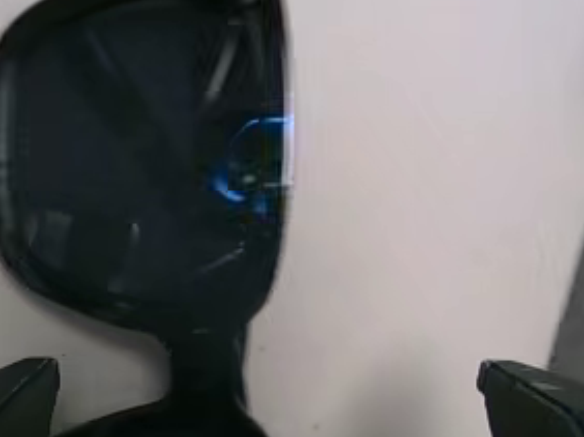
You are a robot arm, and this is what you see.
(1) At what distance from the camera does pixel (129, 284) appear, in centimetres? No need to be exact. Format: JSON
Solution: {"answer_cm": 14}
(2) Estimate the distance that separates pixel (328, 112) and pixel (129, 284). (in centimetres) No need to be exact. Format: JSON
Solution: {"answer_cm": 5}
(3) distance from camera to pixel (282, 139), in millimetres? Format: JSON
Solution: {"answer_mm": 142}
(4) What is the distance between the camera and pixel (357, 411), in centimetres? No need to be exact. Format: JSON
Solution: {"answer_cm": 17}
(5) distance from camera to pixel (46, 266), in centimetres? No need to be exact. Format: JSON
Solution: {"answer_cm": 14}
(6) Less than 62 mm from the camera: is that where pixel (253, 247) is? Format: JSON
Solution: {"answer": false}
